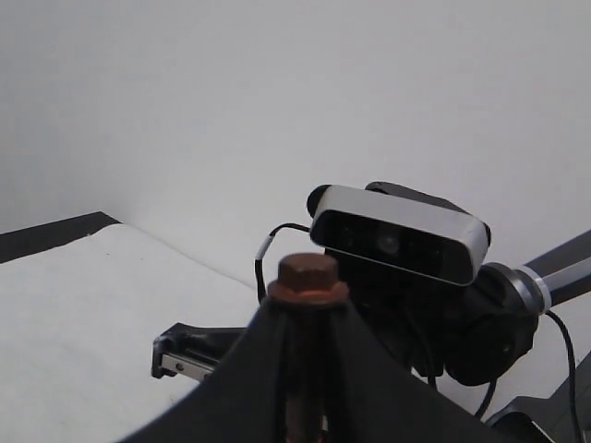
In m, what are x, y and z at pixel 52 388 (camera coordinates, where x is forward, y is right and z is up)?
(0.457, -0.242, -0.185)

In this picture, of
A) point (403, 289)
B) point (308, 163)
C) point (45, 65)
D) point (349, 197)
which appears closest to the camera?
point (349, 197)

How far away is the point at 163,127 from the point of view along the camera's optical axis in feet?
2.605

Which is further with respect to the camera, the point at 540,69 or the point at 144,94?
the point at 144,94

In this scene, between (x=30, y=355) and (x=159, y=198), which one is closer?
(x=30, y=355)

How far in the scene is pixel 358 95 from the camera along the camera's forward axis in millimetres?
674

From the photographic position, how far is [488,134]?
0.628 m

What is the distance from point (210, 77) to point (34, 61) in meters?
0.355

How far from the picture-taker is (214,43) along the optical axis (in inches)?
28.66

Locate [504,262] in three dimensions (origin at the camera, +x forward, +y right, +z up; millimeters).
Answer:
(662, 300, -88)

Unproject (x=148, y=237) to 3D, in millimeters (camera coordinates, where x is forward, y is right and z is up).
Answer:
(857, -277, -67)

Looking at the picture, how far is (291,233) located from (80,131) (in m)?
0.435

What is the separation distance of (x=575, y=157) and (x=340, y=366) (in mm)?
635

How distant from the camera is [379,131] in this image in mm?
676

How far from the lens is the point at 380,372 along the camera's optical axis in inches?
3.16

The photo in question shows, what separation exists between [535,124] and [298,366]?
0.614 m

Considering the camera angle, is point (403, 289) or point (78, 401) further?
point (78, 401)

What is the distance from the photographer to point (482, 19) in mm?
601

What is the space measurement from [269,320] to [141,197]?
0.797m

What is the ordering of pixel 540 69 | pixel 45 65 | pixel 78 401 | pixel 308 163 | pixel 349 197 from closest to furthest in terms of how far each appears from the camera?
1. pixel 349 197
2. pixel 78 401
3. pixel 540 69
4. pixel 308 163
5. pixel 45 65

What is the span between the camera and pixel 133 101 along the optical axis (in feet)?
2.623

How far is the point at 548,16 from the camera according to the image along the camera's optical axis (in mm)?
577

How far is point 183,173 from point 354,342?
0.750m
